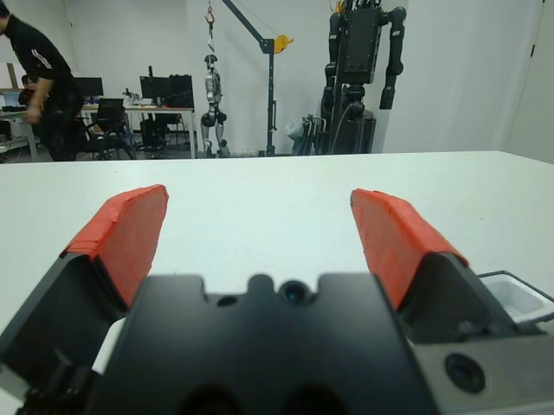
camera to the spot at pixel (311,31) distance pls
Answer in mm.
Roughly 2764 mm
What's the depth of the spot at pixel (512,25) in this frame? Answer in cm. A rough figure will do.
Roughly 207 cm
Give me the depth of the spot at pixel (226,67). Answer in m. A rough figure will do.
Roughly 2.92 m
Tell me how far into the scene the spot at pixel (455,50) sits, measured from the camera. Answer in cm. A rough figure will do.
Roughly 218 cm
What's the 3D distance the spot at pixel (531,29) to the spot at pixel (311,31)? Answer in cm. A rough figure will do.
Roughly 196 cm
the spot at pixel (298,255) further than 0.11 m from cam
Yes
